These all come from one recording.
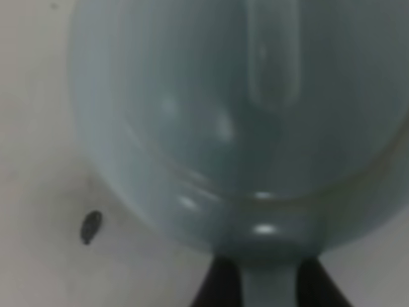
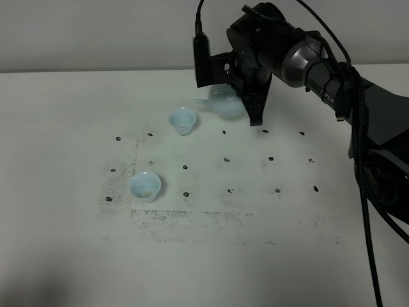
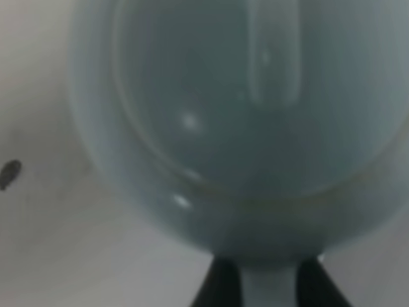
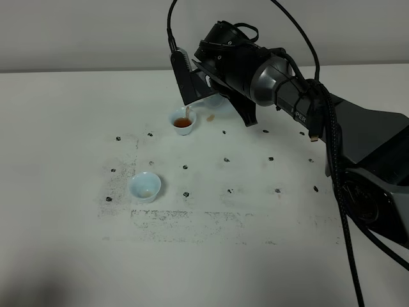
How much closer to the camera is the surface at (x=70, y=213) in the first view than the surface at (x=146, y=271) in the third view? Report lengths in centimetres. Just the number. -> 8.5
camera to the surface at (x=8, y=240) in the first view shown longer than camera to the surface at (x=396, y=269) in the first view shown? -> nope
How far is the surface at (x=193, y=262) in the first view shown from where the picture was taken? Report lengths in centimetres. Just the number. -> 24.1
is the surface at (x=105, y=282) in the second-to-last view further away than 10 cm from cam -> yep
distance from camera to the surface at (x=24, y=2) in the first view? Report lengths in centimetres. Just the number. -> 17.4
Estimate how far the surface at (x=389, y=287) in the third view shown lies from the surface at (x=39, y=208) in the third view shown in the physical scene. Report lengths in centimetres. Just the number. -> 23.7
